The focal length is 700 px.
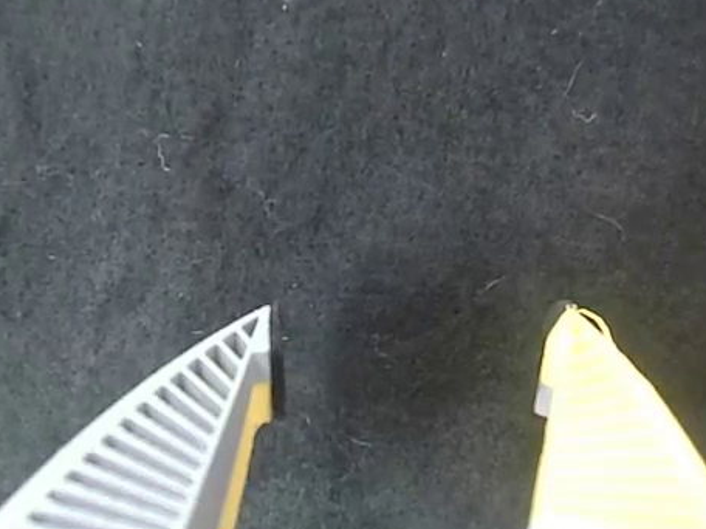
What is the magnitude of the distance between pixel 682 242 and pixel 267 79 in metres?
0.09

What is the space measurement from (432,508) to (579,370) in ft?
0.14

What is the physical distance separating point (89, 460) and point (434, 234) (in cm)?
7.7

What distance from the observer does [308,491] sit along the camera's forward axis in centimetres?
14.5

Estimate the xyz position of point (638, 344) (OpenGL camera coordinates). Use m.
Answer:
(0.054, -0.015, -0.138)

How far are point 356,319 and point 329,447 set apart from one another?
2.7 centimetres

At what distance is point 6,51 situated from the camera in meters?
0.14

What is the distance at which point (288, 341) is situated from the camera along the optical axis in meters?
0.14

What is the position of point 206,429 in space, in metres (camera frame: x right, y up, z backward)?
(-0.020, -0.022, -0.097)

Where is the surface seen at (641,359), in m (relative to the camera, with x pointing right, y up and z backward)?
(0.055, -0.018, -0.139)

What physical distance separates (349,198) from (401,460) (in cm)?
5.3

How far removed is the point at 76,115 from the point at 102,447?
0.08 meters

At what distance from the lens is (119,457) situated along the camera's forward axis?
8.9 centimetres

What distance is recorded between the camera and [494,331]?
140 millimetres

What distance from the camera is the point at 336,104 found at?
0.455ft

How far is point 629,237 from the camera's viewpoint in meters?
0.14

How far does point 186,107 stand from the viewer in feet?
0.46

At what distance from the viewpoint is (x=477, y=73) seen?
0.14m
